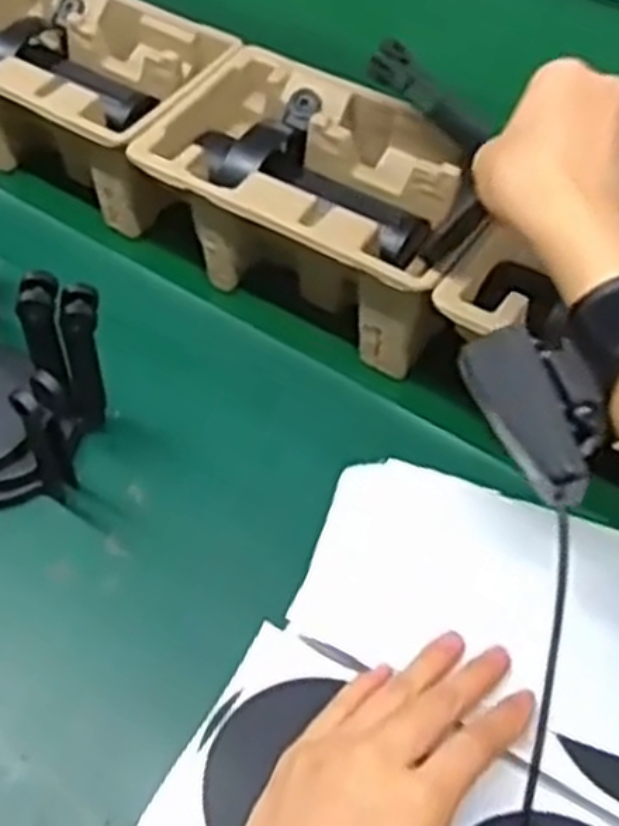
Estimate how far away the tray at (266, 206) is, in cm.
70.8
